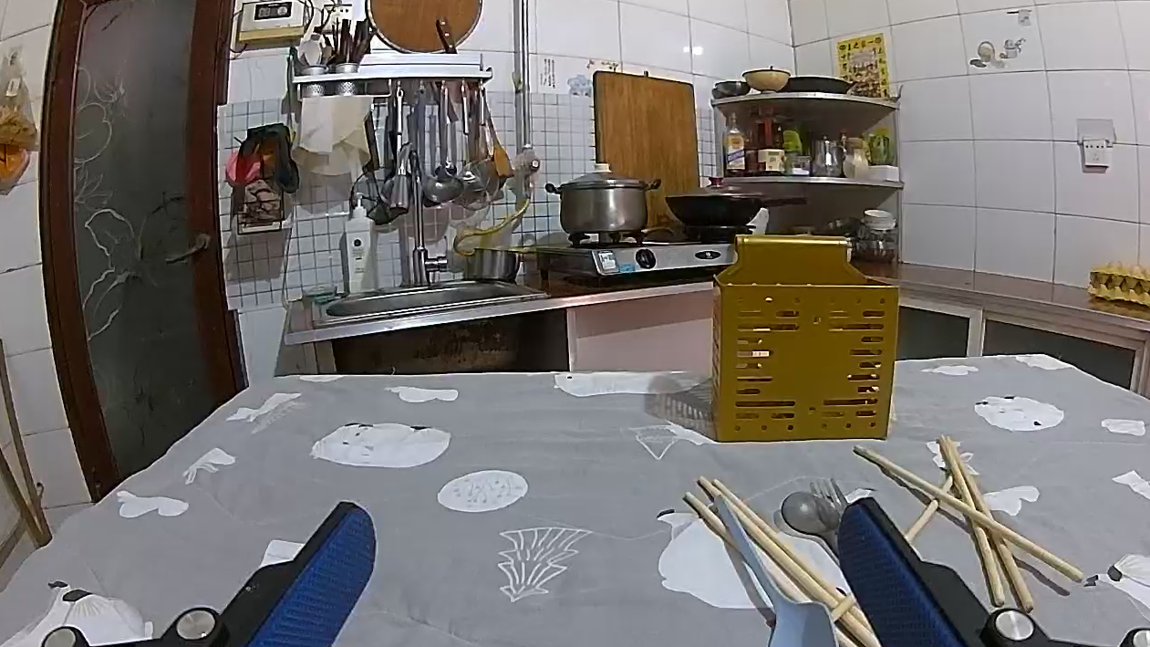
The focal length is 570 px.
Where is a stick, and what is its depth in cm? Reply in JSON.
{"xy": [888, 466], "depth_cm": 37.1}
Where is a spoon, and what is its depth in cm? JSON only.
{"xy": [802, 639], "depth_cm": 21.3}
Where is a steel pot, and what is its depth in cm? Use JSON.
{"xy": [600, 203], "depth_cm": 147.8}
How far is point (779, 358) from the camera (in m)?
0.435
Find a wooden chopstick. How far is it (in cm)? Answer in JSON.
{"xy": [945, 442], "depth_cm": 39.8}
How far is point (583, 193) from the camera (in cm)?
148.3
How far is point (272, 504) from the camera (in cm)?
33.3
